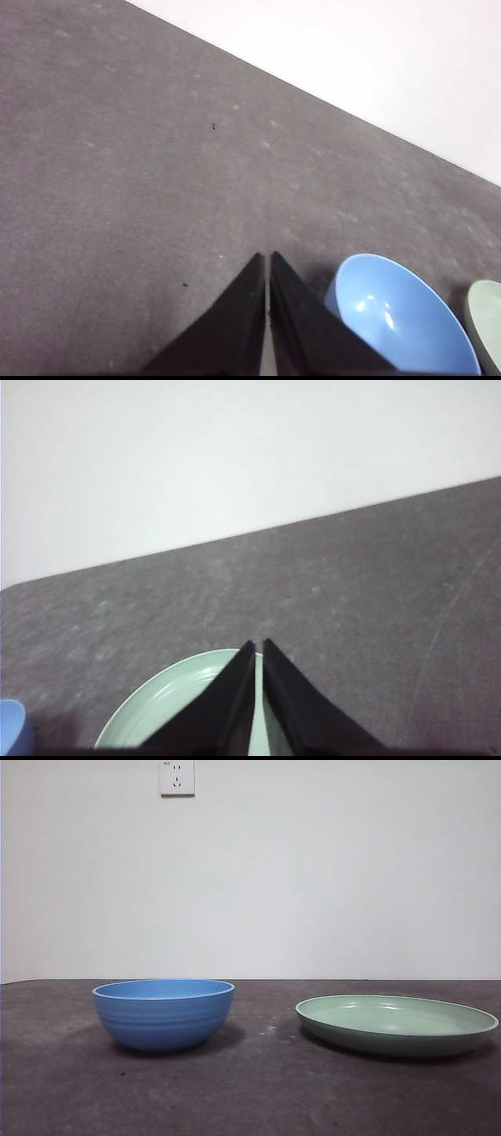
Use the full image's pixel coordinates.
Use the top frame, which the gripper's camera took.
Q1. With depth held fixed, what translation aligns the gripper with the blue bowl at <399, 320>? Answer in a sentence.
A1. Shift it 0.119 m right and 0.183 m down.

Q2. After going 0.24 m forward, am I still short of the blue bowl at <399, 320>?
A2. no

